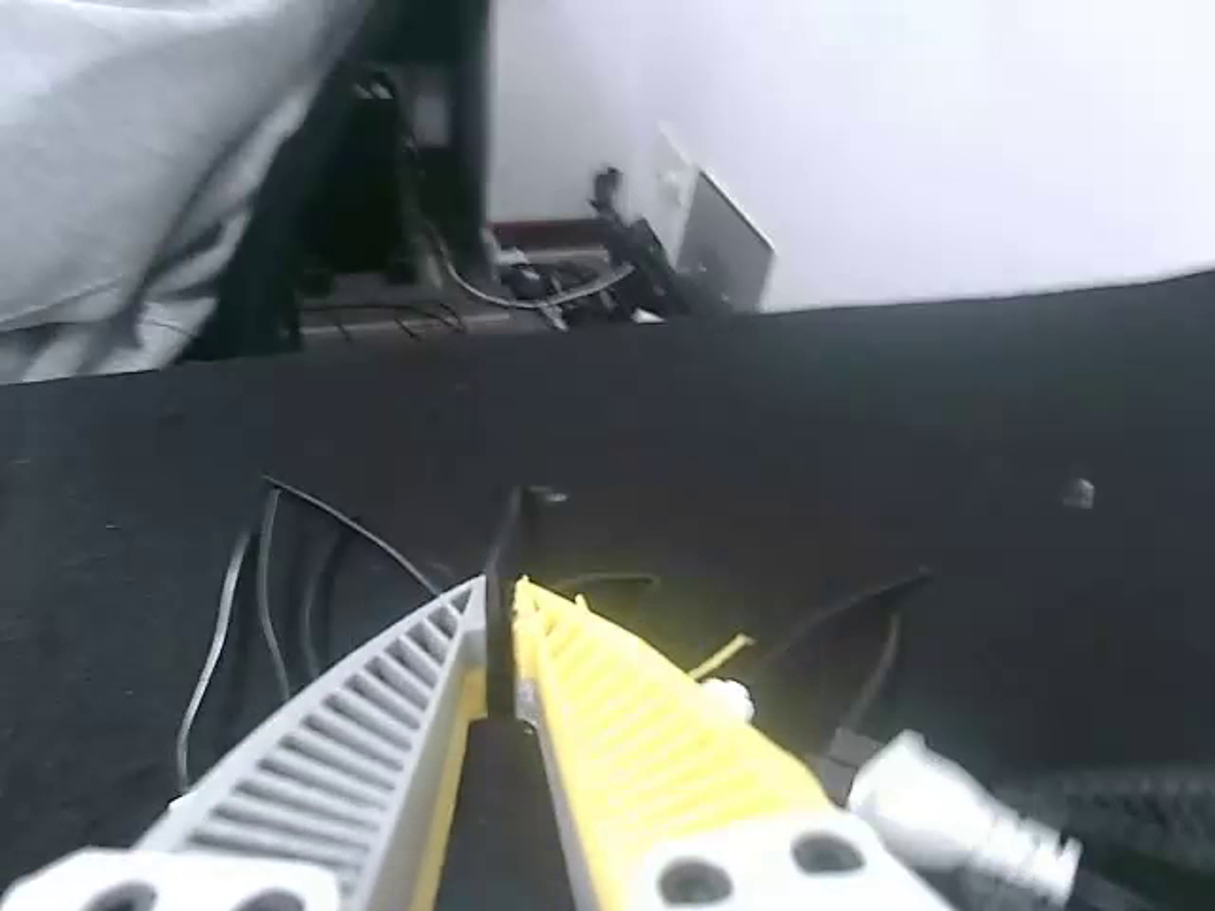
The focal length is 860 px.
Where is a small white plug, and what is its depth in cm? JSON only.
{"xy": [931, 811], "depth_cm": 17.3}
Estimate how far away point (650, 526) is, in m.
0.384
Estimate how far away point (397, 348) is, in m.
0.451
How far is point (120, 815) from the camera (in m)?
0.272
